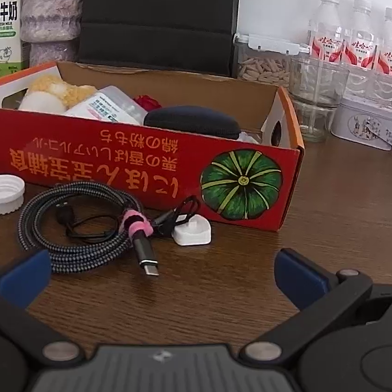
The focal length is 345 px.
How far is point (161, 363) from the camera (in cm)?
5.3
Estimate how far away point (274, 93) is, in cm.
42.4
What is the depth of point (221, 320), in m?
0.179
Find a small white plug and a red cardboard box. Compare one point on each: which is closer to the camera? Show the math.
Small white plug: pixel (191, 232), depth ~ 23.9 cm
Red cardboard box: pixel (88, 159), depth ~ 26.7 cm
Comparison: 23.9 < 26.7
Closer: small white plug
